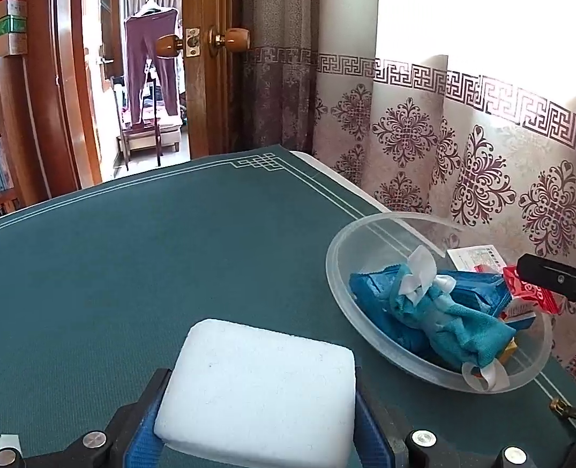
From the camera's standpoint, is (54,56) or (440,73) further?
(54,56)

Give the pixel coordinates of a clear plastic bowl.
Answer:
[337,280]

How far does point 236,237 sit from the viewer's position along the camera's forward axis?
356 millimetres

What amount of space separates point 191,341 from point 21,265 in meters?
0.34

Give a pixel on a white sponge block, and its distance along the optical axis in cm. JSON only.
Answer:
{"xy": [260, 396], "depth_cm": 9.0}

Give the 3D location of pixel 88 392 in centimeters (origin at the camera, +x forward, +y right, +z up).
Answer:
(18.3, -14.2, -10.8)

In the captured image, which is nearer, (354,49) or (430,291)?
(430,291)

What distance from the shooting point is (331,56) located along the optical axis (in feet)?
2.30

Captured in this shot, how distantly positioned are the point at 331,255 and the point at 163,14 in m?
2.54

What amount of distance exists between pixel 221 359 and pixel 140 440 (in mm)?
37

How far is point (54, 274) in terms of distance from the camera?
0.28m

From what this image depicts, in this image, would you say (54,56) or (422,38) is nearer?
(422,38)

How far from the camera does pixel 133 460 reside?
2.44 inches

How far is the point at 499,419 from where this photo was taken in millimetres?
183

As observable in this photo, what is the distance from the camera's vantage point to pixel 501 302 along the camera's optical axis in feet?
0.69

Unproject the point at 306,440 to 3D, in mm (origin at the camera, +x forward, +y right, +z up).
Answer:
(82, 6, -59)

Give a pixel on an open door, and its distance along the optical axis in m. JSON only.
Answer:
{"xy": [206, 45], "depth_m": 0.536}

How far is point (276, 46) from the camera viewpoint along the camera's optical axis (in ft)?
2.61

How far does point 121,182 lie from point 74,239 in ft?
0.51

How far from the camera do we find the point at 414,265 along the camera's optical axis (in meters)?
0.20

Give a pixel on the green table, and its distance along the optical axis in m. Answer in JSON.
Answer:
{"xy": [72, 286], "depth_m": 0.272}
